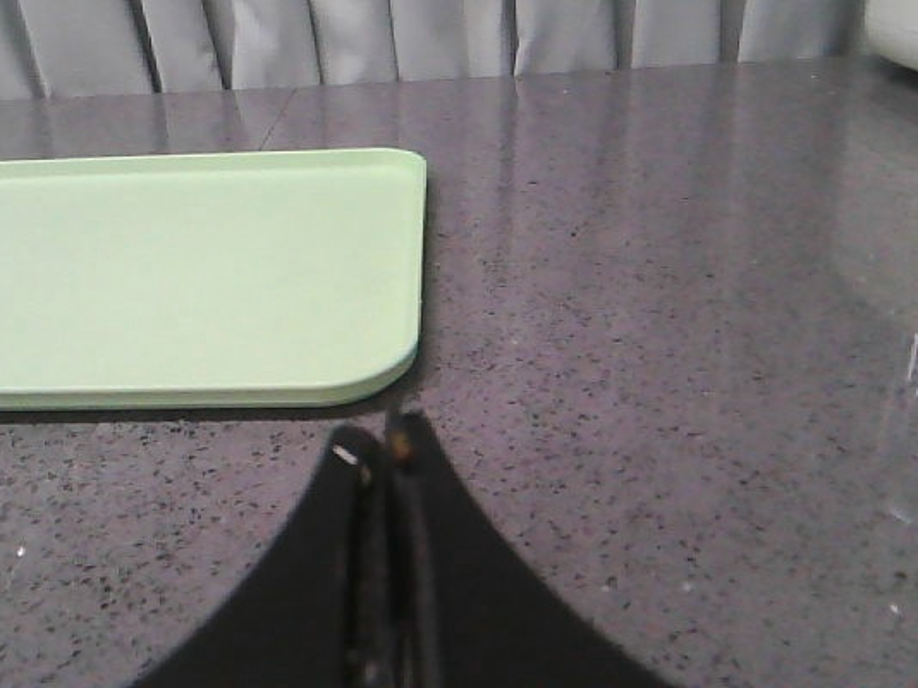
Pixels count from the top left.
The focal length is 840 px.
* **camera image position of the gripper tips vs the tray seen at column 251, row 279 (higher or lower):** lower
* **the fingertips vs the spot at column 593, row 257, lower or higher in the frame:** lower
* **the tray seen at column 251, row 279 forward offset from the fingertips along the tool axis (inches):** 10.1
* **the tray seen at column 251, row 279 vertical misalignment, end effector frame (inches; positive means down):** 2.9
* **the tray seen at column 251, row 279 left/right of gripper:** left
